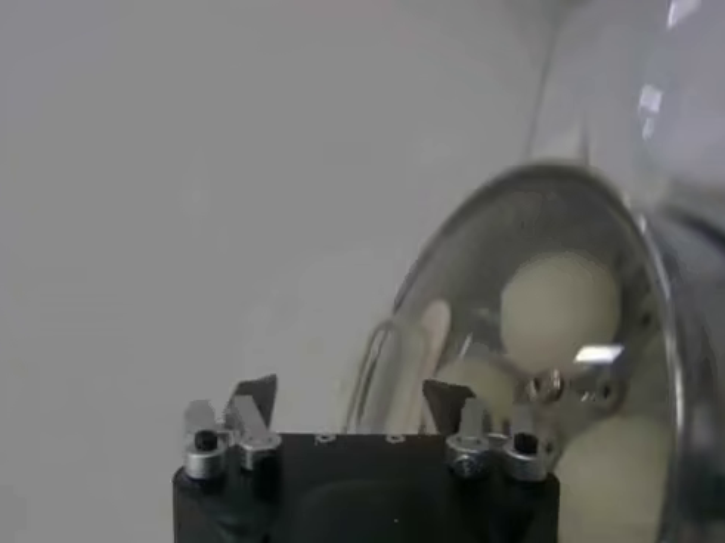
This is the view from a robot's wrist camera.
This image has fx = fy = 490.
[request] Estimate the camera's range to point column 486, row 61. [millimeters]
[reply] 753
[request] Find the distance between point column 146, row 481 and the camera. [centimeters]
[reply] 51.0
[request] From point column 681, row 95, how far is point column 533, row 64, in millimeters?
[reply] 286
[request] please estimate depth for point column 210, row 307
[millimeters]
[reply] 559
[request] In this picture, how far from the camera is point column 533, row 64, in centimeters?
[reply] 78.7
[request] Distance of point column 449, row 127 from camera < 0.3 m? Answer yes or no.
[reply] no
